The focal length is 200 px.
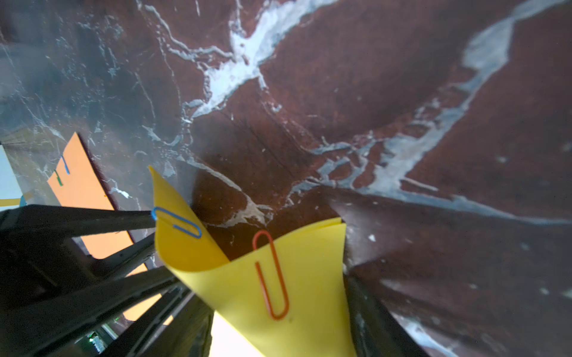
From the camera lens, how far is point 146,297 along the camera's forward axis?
9.3cm

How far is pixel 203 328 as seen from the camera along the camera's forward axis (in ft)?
0.263

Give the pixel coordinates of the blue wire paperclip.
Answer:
(176, 221)

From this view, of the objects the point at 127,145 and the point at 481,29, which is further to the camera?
the point at 127,145

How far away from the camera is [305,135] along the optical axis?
0.087 meters

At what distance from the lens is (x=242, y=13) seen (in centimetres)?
8.5

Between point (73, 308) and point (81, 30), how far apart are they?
0.567ft

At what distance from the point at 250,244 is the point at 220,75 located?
0.089 metres

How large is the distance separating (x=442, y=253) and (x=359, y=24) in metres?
0.082

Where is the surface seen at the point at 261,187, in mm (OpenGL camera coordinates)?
(-10, -6, -106)

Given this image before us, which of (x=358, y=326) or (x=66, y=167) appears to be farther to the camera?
(x=66, y=167)

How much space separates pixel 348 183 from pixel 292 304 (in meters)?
0.054

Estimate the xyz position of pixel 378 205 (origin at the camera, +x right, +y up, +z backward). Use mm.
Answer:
(39, -11, -80)

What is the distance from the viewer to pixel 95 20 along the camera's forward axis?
0.437 ft

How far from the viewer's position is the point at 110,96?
151 mm

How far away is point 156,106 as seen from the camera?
0.419 feet

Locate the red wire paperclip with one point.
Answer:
(276,262)

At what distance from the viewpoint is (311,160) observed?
0.292 feet

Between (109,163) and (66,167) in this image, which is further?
(66,167)
